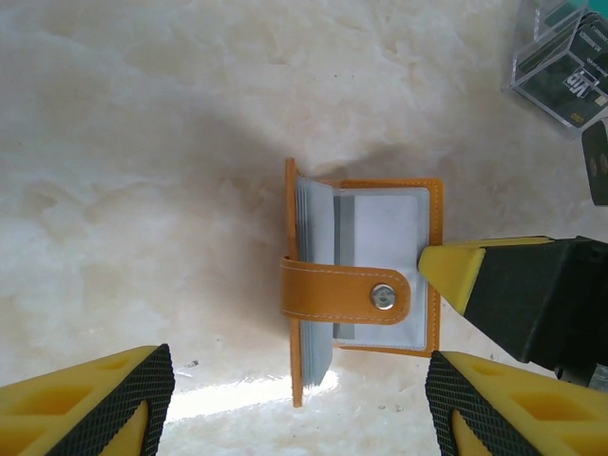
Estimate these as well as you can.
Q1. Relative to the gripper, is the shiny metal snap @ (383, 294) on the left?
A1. No.

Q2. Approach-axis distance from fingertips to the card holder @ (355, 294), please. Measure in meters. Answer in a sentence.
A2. I'd say 0.049 m.

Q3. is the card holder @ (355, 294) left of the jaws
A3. No.

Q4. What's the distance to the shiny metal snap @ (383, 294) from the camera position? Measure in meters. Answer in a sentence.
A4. It's 0.141 m away.

